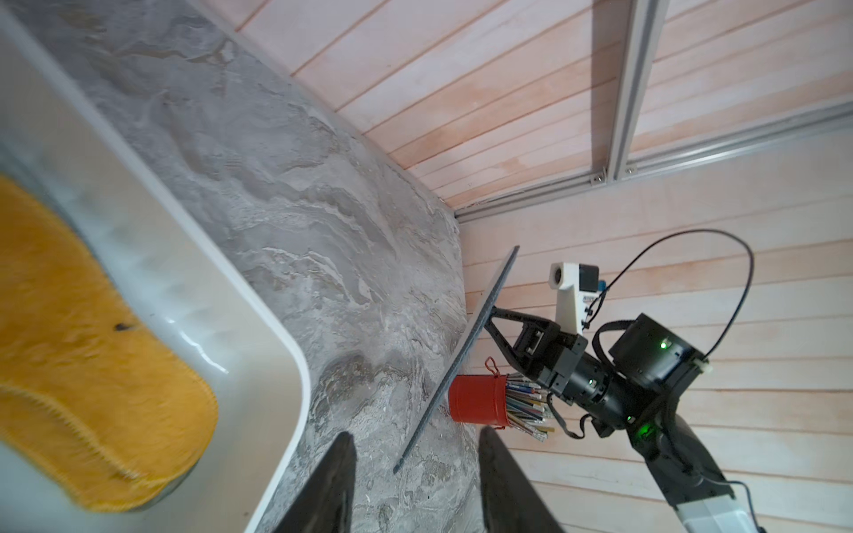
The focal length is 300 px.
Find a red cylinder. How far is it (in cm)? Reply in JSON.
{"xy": [478, 393], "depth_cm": 58.0}
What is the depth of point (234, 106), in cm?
27.9
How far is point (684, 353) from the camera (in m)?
0.31
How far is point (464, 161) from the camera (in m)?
0.60
